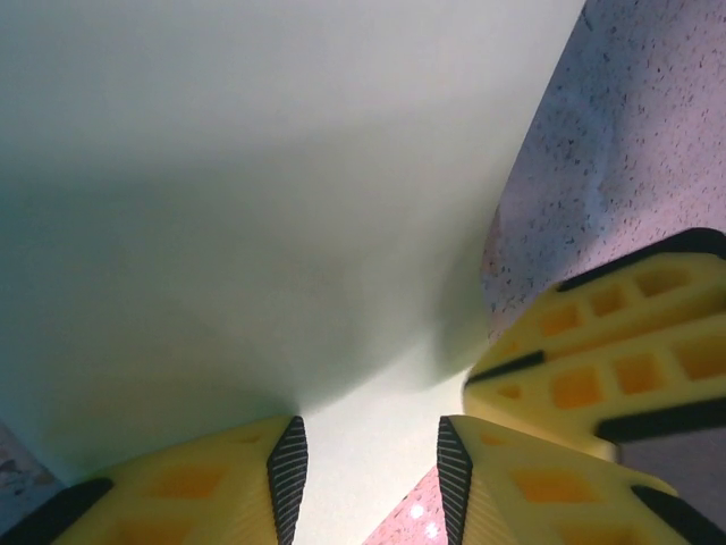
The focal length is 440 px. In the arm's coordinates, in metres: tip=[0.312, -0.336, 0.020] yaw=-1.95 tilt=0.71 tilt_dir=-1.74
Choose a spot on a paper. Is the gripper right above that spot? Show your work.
Paper: pixel (262, 204)
Going straight down, the gripper lands at: (341, 411)
Offset right in the image ~ -0.016 m
Offset up in the image ~ 0.048 m
Image right, in the arm's axes = (cos(yaw), sin(yaw)) = (cos(-1.95), sin(-1.95)) = (-0.370, -0.929)
Image up, in the arm's axes = (-sin(yaw), cos(yaw)) = (0.929, -0.370)
Move = offset right * image right + offset up * image up = -0.016 * (-0.370, -0.929) + 0.048 * (0.929, -0.370) = (0.051, -0.003) m
Goal = tip + move = (0.312, -0.336) + (0.051, -0.003) = (0.363, -0.339) m
Distance to move = sqrt(0.051**2 + (-0.003)**2) = 0.051 m
Lined up (within 0.02 m)? 0.051 >= 0.02, so no
